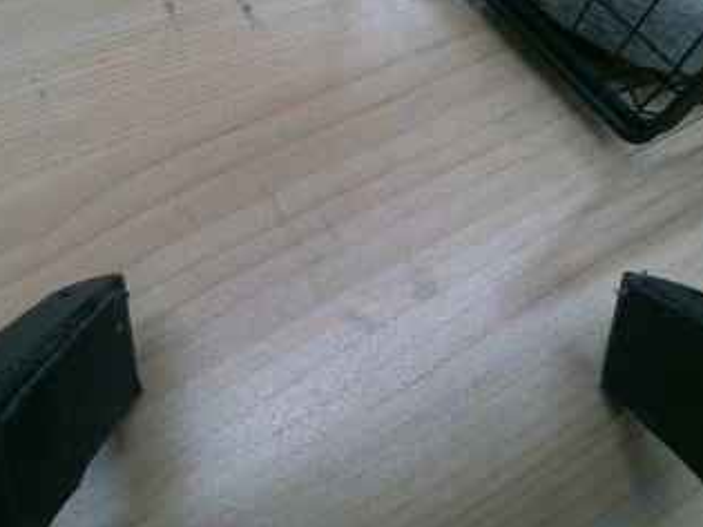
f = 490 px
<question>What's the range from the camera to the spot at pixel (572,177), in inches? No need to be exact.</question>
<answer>Approx. 5 inches</answer>
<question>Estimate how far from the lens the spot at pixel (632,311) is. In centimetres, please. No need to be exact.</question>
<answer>Approx. 8 centimetres</answer>
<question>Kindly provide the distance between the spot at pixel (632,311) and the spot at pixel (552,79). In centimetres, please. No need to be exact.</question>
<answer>Approx. 8 centimetres</answer>
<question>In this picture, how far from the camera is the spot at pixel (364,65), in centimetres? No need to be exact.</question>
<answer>Approx. 14 centimetres</answer>
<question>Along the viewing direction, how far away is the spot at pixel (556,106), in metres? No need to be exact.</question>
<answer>Approx. 0.13 metres</answer>
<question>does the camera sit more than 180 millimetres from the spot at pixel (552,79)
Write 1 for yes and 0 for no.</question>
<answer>0</answer>
